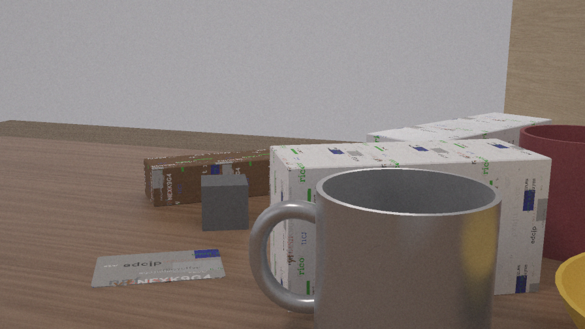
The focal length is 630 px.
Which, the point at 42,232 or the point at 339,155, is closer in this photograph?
the point at 339,155

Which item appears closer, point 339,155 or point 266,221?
point 266,221

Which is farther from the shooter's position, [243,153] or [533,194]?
[243,153]

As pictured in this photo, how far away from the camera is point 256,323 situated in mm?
353

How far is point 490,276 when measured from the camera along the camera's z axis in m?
0.286

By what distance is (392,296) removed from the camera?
27.1 centimetres

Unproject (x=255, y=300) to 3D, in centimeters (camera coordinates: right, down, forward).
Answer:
(-2.2, 8.3, 38.2)

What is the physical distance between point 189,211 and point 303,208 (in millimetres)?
264

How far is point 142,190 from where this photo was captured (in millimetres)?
626

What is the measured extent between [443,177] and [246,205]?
21.0 centimetres

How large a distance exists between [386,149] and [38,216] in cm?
32.0

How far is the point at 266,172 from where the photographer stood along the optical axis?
0.607 m

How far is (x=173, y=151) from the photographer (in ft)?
2.685

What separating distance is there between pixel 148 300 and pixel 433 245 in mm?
194

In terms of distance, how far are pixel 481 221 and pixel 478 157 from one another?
11.4 cm

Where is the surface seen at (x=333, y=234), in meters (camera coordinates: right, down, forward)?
(0.018, 0.032, 0.284)

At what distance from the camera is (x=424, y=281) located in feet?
0.878

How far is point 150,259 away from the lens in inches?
17.49

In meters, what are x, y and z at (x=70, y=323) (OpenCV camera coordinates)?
(-0.124, 0.089, 0.352)

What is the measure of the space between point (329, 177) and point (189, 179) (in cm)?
27.8

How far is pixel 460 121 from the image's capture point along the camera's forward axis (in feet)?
1.988

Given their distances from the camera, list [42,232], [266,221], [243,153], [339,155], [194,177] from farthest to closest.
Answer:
[243,153]
[194,177]
[42,232]
[339,155]
[266,221]

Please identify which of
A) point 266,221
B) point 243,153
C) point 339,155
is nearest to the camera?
point 266,221
